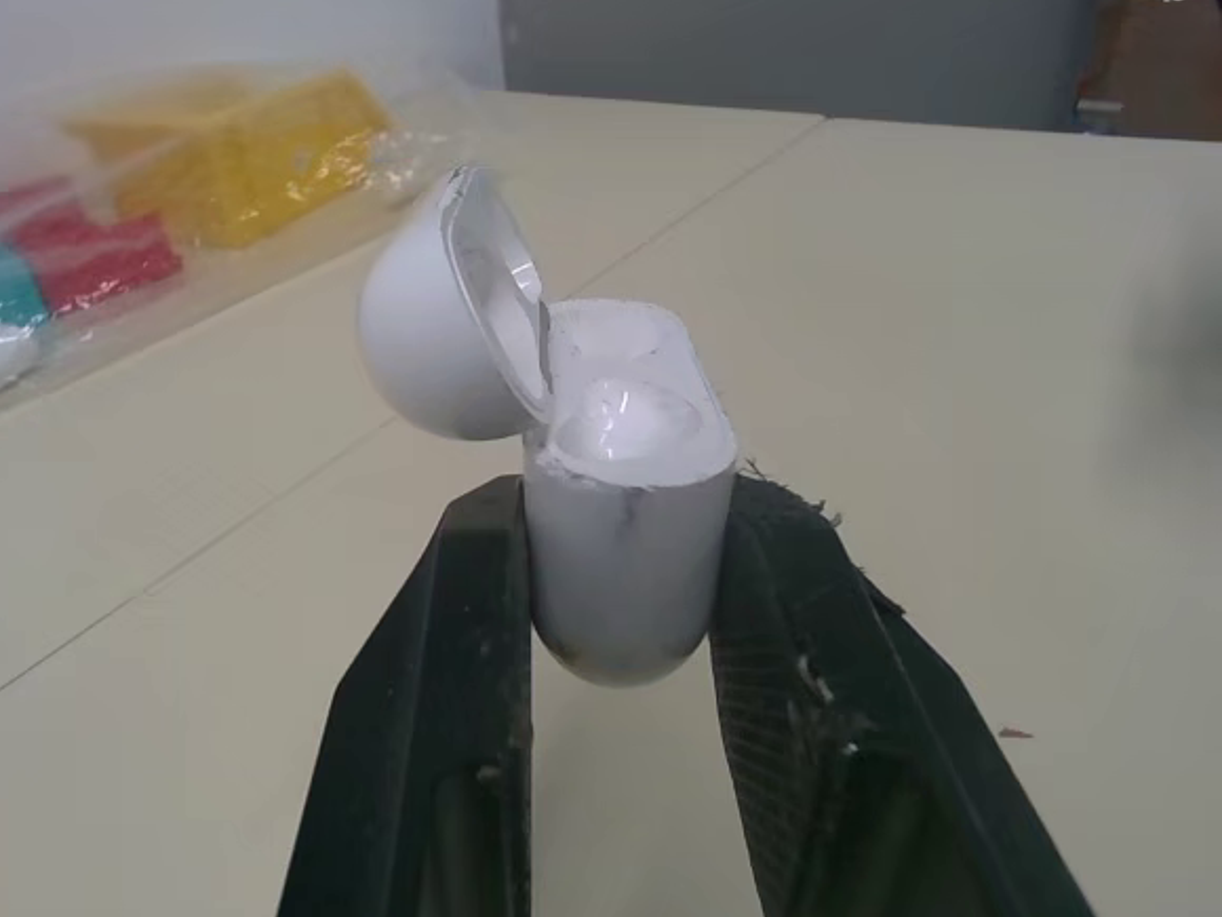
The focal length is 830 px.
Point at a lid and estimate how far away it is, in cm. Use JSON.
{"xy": [451, 300], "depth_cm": 7.2}
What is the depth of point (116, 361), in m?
0.40
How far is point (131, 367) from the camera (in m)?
0.40
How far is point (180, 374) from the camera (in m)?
0.38
